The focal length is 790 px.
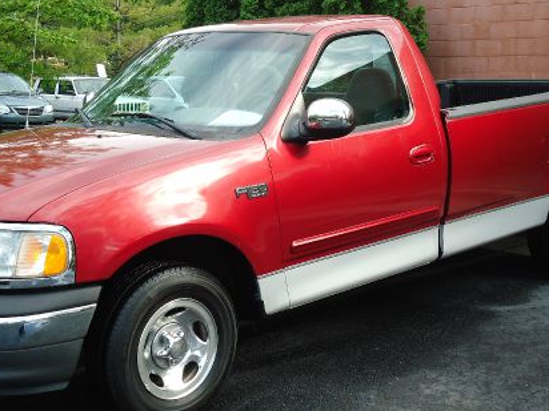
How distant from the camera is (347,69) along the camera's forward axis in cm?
441

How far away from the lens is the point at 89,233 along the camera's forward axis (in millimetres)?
3135

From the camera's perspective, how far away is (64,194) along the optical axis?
3183mm

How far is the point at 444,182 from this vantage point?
4.64 metres

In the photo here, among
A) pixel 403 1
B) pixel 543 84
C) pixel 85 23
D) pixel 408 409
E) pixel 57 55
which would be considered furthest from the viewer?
pixel 57 55

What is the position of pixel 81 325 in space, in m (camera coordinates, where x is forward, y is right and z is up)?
(3.13, -0.76, -0.47)

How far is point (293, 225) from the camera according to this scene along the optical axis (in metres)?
3.85

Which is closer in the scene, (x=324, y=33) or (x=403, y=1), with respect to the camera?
(x=324, y=33)

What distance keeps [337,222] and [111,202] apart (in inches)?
51.4

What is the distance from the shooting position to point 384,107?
4504mm

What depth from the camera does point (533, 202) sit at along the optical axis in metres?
5.40

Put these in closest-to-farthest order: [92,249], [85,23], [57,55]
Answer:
1. [92,249]
2. [85,23]
3. [57,55]

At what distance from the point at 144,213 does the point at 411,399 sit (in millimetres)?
1584

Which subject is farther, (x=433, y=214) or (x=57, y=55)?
(x=57, y=55)

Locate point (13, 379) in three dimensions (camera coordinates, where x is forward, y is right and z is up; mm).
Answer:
(3054, -1005, -672)

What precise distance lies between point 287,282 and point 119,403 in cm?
102

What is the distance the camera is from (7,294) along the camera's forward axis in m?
3.06

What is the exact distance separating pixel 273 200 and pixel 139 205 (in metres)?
0.73

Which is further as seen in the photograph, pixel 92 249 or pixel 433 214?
pixel 433 214

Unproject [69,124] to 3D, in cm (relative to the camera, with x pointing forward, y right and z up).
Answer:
(448, -117, 46)

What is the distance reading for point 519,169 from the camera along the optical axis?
17.0ft

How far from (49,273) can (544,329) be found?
10.2ft

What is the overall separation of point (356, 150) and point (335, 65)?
0.53m
